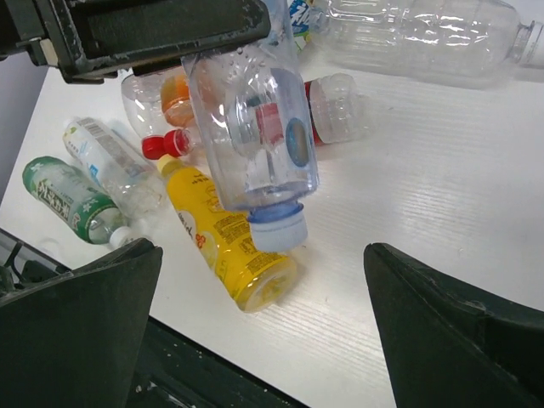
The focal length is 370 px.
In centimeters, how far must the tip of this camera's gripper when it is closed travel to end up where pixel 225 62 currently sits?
8.6

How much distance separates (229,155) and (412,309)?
109mm

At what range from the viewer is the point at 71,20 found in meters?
0.136

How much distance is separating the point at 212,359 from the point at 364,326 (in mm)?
176

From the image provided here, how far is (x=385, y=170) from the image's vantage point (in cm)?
36.1

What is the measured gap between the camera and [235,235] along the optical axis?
0.348 metres

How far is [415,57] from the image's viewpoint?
36.5 cm

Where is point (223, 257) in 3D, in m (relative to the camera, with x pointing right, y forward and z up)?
(-0.045, 0.343, -0.050)

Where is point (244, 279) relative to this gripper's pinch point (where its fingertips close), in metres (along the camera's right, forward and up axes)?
(-0.020, 0.177, -0.049)

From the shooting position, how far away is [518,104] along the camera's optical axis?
321 mm

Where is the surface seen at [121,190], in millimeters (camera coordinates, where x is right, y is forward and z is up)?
(-178, 430, 15)

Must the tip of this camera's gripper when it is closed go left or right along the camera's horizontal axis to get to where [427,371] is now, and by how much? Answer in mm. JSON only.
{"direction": "right", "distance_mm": 44}

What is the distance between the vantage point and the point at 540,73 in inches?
12.50

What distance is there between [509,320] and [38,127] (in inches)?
29.18

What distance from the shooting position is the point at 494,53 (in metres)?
0.316

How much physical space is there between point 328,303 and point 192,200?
0.174m

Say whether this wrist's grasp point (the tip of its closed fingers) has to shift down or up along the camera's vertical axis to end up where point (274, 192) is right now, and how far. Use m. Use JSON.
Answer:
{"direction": "up", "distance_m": 0.023}

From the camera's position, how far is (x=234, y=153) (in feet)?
0.576

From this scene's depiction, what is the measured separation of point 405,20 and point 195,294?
361mm

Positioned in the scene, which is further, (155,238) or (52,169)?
(52,169)

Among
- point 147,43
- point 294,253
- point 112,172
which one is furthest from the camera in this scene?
point 112,172

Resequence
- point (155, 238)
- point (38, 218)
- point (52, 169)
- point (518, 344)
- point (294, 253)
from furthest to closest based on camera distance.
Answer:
1. point (38, 218)
2. point (52, 169)
3. point (155, 238)
4. point (294, 253)
5. point (518, 344)

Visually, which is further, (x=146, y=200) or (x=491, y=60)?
(x=146, y=200)

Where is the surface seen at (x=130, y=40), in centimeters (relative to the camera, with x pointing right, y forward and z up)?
(-5.8, 14.9, 6.8)

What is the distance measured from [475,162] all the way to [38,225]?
62.2 cm

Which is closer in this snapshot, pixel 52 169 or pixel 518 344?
pixel 518 344

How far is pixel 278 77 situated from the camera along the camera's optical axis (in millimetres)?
173
